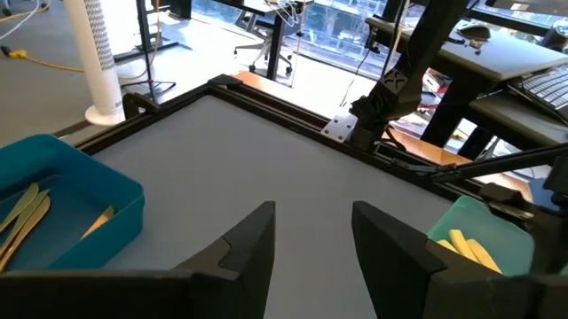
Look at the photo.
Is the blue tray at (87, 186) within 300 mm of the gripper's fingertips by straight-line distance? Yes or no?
No.
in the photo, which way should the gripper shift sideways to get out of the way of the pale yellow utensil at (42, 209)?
Right.
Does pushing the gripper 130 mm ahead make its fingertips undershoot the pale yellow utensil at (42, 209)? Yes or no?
Yes.
